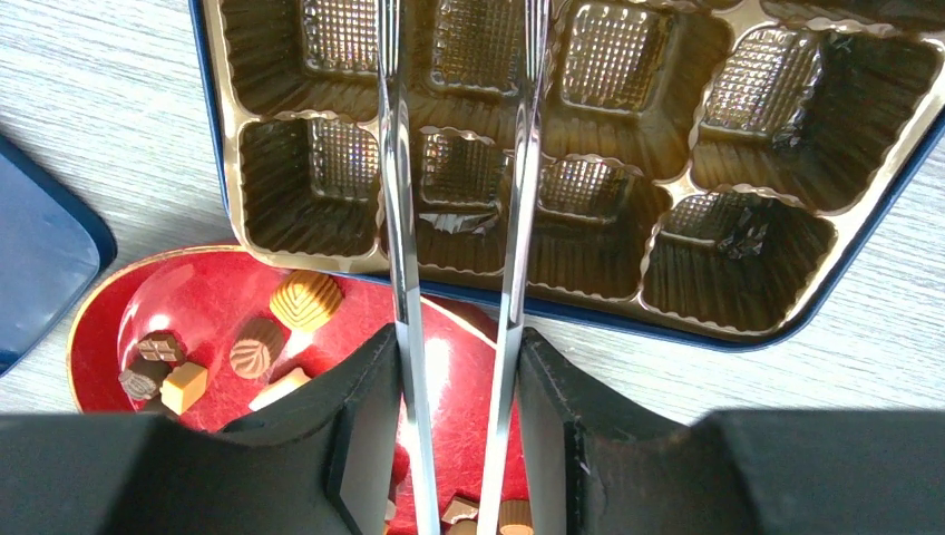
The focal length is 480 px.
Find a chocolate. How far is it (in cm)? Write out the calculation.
Position in the image: (261, 340)
Edge pixels: (238, 336), (272, 359)
Span in pixels = √((272 − 238)² + (359 − 336)²) = 41 px
True span ≈ 2.1 cm
Depth = focal length × true span ÷ span in pixels = 480 × 2.1 ÷ 41 = 24.6 cm
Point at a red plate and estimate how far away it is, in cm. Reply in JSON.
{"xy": [188, 292], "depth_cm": 25.3}
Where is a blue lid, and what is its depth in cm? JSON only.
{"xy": [57, 240], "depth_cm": 24.9}
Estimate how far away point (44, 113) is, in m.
0.212
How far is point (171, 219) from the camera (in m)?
0.233
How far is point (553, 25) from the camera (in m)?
0.150
